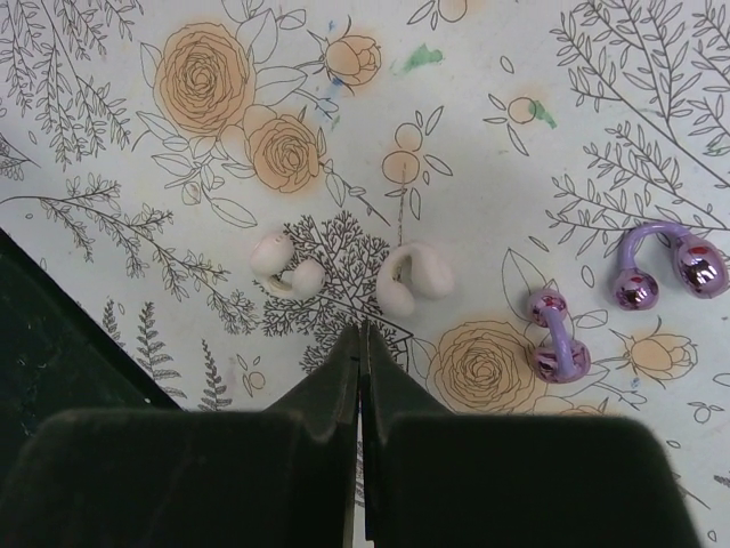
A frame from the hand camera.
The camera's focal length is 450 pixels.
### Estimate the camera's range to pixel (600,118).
0.135 meters

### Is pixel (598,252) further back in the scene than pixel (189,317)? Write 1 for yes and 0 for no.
0

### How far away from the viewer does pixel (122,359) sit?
0.202 meters

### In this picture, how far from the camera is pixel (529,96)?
0.139 meters

